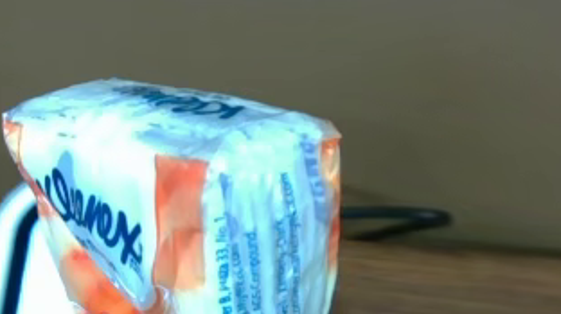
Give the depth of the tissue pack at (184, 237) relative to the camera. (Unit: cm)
Measured from the camera, the tissue pack at (184, 237) is 6.6 centimetres away.
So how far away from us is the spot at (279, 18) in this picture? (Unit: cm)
The spot at (279, 18) sits 20.1 centimetres from the camera.
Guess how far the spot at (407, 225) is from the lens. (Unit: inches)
The distance between the lens and the spot at (407, 225) is 11.5 inches.
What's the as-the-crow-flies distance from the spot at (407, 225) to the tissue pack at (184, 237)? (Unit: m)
The segment joining the spot at (407, 225) and the tissue pack at (184, 237) has a length of 0.238 metres.
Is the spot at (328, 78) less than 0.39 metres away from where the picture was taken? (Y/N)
Y.
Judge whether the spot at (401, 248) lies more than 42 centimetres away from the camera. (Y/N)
N.
